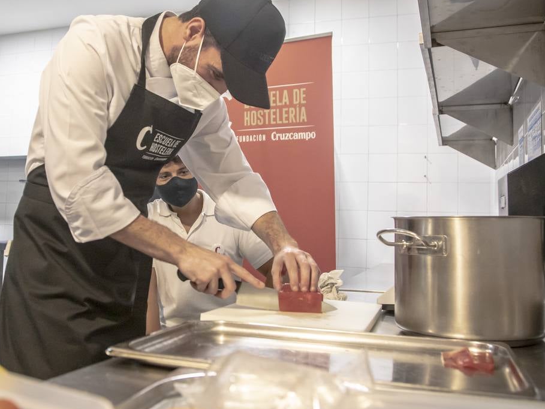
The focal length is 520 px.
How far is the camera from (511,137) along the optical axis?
2.38 m

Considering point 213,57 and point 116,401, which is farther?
point 213,57

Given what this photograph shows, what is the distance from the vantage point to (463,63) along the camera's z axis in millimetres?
1777

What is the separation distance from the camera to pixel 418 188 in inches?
150

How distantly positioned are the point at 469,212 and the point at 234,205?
2653mm

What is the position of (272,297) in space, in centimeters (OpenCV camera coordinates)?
(0, 22, 123)

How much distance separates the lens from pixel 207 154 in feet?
5.25

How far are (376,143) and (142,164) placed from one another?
281 cm

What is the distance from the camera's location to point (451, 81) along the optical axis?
6.50 ft

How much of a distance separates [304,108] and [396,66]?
2.63 ft

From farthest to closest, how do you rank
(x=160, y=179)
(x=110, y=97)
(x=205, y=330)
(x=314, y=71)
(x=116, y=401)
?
(x=314, y=71) > (x=160, y=179) > (x=110, y=97) > (x=205, y=330) > (x=116, y=401)

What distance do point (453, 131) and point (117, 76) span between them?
2.27 meters

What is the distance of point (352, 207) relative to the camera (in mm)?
3895

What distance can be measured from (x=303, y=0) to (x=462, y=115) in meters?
2.15

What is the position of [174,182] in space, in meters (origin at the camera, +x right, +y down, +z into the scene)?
(-0.43, -0.10, 2.23)

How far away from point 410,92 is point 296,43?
0.89 metres

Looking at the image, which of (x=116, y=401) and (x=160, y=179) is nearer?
(x=116, y=401)

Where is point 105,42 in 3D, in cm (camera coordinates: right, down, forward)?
(-37, -36, 112)

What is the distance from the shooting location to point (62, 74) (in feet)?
3.38

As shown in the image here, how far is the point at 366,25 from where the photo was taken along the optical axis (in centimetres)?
395

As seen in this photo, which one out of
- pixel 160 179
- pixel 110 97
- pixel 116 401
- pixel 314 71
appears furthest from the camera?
pixel 314 71

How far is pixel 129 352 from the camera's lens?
670 mm

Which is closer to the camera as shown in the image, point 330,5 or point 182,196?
point 182,196
